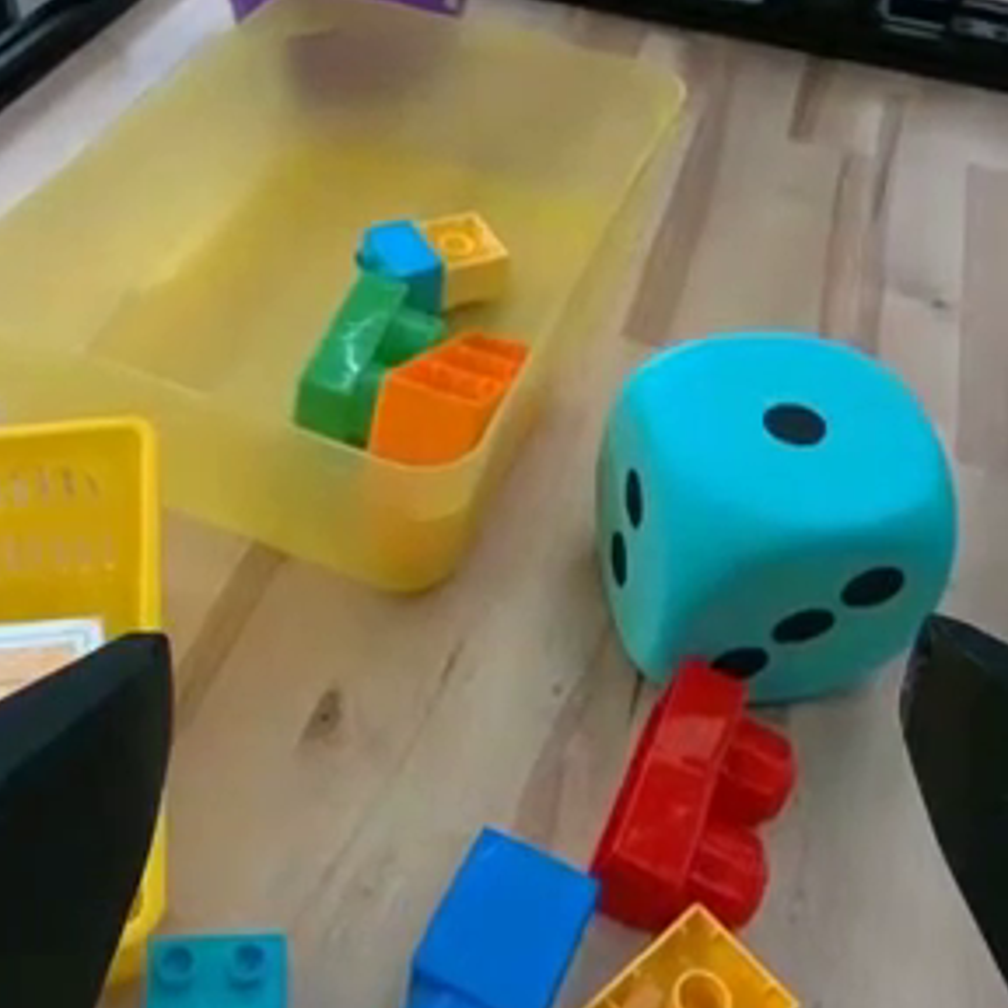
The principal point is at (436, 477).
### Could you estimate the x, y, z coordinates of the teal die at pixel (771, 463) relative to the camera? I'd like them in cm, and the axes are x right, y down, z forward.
(8.6, -0.3, 29.3)

